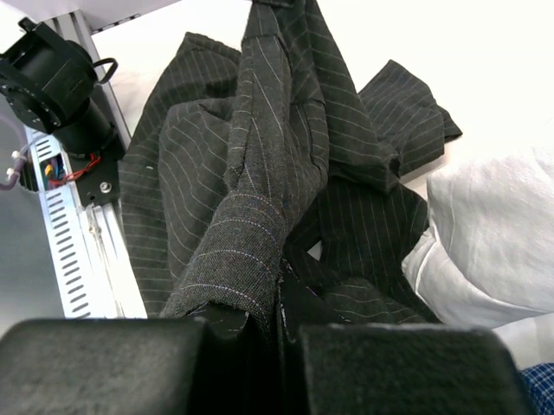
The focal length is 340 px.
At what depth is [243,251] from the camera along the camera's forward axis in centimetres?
10.4

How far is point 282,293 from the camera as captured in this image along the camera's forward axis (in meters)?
0.096

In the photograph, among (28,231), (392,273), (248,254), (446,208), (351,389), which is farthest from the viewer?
(28,231)

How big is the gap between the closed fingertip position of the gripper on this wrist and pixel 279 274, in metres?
0.038

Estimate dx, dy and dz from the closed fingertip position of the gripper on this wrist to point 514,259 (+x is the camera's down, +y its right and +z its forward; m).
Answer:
(0.002, 0.111, 0.003)

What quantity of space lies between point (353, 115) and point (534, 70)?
13.66 inches

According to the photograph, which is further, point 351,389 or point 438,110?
point 438,110

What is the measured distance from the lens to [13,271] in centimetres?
37.8

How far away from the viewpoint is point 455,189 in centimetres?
19.1

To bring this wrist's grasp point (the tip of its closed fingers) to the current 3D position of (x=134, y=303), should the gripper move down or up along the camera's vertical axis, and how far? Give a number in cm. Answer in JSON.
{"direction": "down", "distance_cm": 7.7}

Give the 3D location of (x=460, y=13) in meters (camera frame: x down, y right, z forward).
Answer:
(-0.299, 0.278, 0.508)

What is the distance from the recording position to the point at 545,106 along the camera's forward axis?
42.2 cm

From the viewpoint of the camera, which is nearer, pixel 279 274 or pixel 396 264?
pixel 279 274

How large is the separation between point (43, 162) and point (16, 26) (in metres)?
0.182

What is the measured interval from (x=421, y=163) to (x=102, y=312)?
382mm

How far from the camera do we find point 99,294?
14.12 inches

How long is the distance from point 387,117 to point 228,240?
14.14 inches

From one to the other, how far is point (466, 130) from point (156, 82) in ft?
1.402

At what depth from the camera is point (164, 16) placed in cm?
56.1

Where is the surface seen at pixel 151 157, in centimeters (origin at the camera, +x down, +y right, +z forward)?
(-6.0, -14.1, 38.3)

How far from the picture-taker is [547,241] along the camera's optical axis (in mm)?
132

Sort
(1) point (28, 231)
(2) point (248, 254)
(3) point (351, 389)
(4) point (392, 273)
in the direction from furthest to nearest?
(1) point (28, 231)
(4) point (392, 273)
(2) point (248, 254)
(3) point (351, 389)

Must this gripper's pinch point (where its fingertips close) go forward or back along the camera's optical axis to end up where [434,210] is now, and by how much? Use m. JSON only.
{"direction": "forward", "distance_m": 0.081}

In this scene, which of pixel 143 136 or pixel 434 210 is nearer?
pixel 434 210

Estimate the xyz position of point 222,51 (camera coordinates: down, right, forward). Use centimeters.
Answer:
(-22.0, -7.5, 46.7)

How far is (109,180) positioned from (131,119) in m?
0.103

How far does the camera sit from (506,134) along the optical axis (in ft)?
1.340
